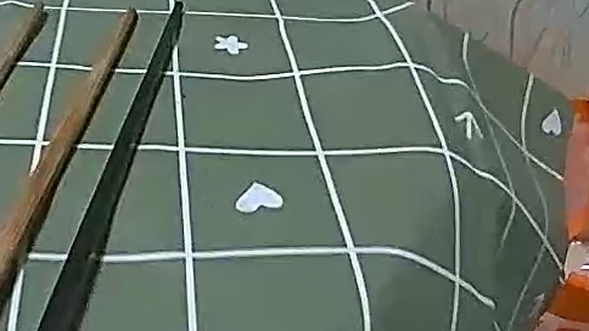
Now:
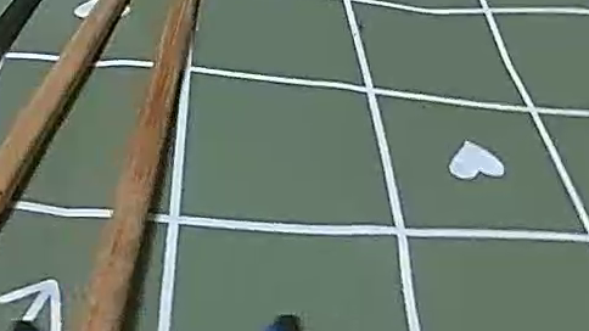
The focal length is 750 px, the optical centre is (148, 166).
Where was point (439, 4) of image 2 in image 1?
[256, 71]
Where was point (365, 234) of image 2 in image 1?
[162, 258]
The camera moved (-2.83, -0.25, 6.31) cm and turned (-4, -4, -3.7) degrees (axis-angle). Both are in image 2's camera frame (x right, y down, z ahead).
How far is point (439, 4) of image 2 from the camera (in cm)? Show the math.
In image 1: (256, 71)
Lens distortion: too large to triangulate
Depth: about 22.7 cm
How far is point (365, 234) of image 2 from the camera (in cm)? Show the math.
In image 1: (162, 258)
Lens distortion: too large to triangulate
Depth: about 15.3 cm
